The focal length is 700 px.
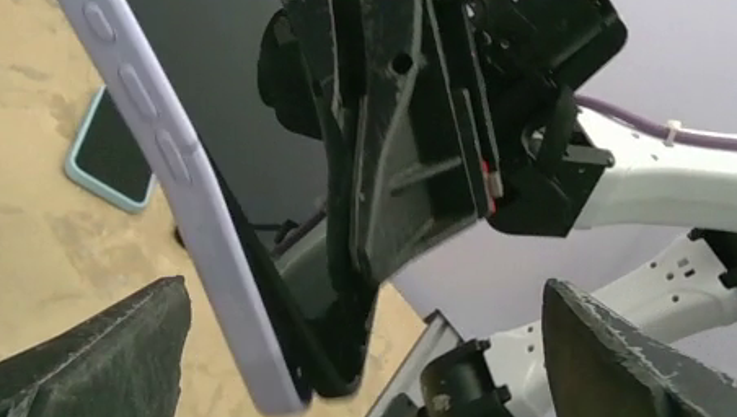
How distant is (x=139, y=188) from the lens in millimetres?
634

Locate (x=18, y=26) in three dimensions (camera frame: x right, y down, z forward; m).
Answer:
(-0.334, -0.174, 0.675)

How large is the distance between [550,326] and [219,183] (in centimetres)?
7.3

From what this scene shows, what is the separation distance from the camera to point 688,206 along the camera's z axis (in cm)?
42.8

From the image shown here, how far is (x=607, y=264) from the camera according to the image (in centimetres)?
82.0

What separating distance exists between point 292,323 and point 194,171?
48mm

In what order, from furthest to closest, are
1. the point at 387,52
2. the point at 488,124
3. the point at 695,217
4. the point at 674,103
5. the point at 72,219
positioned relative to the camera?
1. the point at 674,103
2. the point at 72,219
3. the point at 695,217
4. the point at 488,124
5. the point at 387,52

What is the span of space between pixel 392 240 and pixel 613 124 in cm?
24.5

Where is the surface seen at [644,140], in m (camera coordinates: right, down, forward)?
(0.166, -0.041, 0.410)

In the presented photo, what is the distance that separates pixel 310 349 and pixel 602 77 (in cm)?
68.7

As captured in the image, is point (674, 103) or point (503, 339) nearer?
point (503, 339)

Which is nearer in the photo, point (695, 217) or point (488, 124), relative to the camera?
point (488, 124)

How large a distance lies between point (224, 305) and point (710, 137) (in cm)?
37.9

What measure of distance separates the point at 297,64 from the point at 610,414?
0.190m

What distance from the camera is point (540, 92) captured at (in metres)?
0.342

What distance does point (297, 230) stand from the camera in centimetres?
18.7

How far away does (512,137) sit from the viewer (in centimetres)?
35.6

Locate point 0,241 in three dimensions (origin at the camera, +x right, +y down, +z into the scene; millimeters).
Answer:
(-258, 23, 504)

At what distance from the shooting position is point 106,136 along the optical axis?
2.116 feet

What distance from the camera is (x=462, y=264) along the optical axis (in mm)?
885

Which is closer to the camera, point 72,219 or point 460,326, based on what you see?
point 72,219

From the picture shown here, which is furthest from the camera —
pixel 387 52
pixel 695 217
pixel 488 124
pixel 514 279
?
pixel 514 279

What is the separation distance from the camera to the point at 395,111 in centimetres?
22.7
